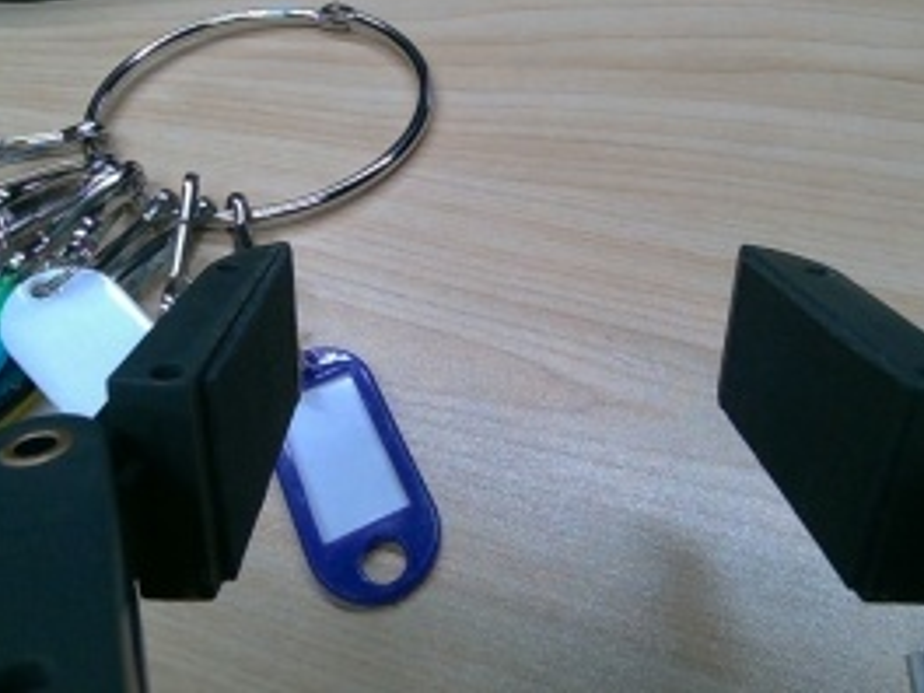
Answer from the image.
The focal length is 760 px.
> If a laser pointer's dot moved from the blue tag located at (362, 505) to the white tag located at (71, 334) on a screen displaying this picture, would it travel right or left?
Left.
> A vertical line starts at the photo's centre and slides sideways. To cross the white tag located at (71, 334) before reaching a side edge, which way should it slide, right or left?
Left.
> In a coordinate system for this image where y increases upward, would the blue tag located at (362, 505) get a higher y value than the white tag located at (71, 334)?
No.
